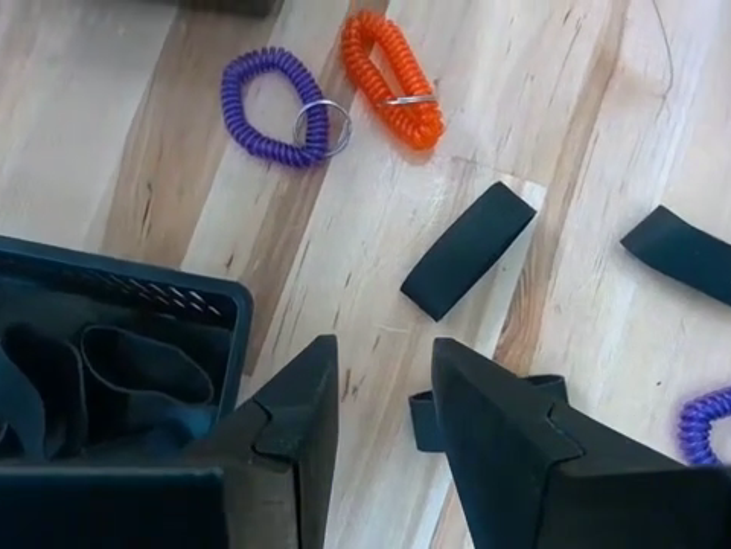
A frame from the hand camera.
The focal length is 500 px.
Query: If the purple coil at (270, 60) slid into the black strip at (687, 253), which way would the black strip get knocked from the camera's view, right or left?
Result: right
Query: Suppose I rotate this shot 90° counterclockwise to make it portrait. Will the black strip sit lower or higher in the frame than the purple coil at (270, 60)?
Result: higher
